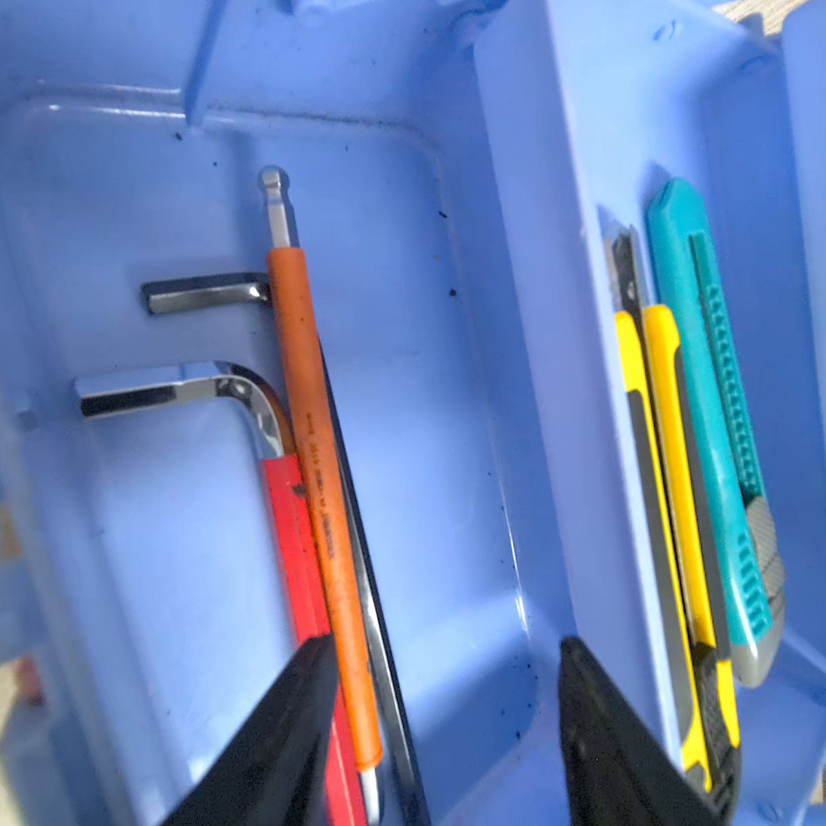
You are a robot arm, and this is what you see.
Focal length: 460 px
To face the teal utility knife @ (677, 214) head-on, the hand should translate three inches right and three inches up.
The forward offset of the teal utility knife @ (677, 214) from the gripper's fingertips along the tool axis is three inches.
